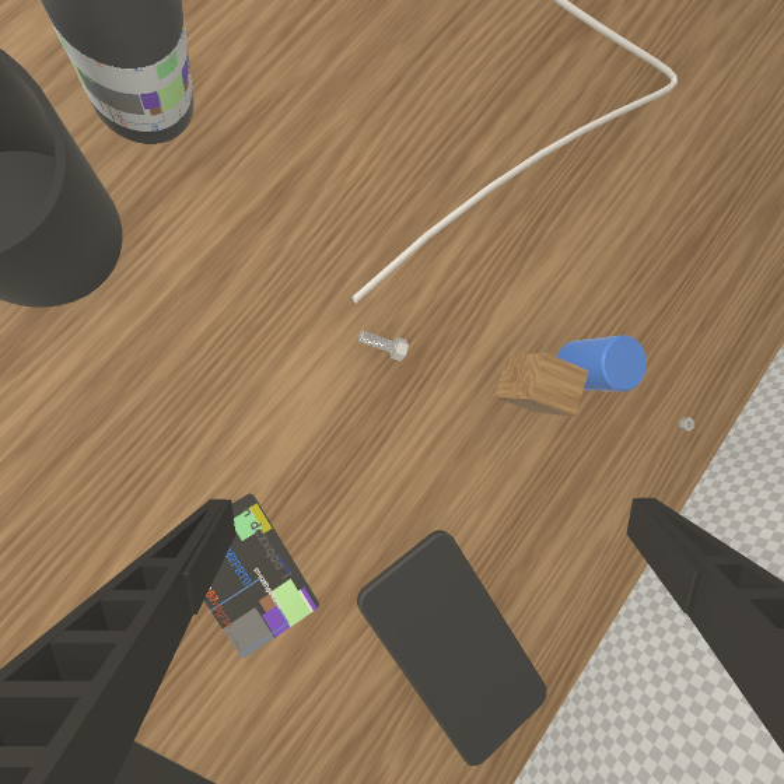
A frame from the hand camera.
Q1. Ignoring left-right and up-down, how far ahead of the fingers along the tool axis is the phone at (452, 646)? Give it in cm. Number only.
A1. 13.8

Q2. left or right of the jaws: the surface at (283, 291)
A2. left

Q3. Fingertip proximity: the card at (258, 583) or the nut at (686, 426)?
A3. card

